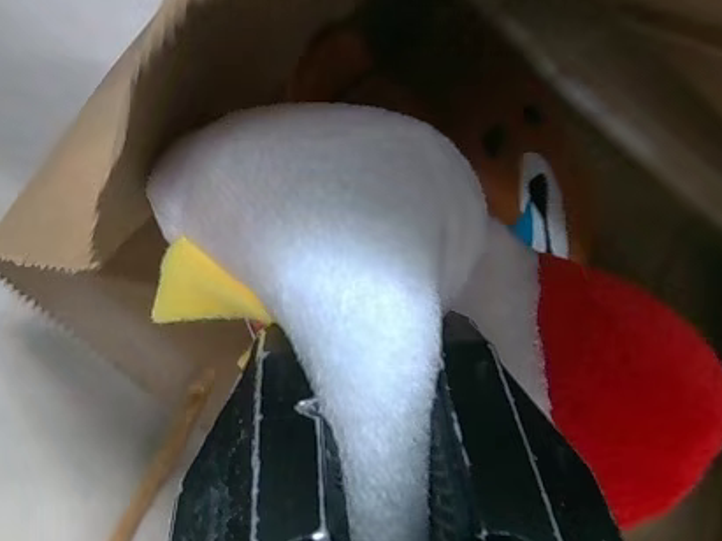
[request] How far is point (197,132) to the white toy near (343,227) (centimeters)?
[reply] 2.8
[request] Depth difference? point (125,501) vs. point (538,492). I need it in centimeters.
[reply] 6.4
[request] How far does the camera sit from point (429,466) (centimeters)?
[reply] 7.1
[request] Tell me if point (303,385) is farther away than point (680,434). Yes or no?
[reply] No
